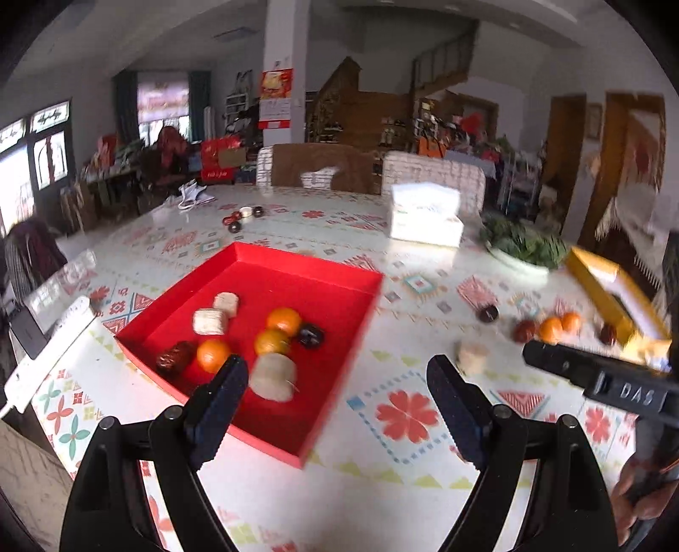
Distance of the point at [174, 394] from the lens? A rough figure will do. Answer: Approximately 18 cm.
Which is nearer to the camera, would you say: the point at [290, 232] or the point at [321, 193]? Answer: The point at [290, 232].
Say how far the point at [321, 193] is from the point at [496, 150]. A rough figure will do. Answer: Approximately 257 cm.
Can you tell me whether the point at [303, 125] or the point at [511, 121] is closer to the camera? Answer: The point at [303, 125].
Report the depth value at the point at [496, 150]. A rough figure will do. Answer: Approximately 216 cm.
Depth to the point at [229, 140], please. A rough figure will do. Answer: Approximately 229 cm.
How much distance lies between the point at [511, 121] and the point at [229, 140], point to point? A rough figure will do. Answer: Approximately 451 cm.
